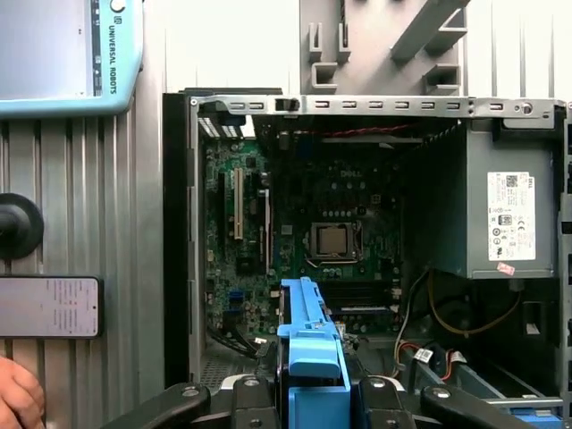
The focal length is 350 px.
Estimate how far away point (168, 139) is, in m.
0.281
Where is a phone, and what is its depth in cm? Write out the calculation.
Location: (40, 307)
Endpoints: (51, 277), (51, 338)
Apparent size = 338 − 277 = 61 px
Actual size ≈ 7.6 cm
Depth = focal length × actual size ÷ apparent size = 350 × 7.6 ÷ 61 = 43.6 cm
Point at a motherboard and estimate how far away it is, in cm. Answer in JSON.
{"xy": [307, 209], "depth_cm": 44.1}
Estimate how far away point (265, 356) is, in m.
0.139
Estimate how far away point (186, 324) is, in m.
0.283
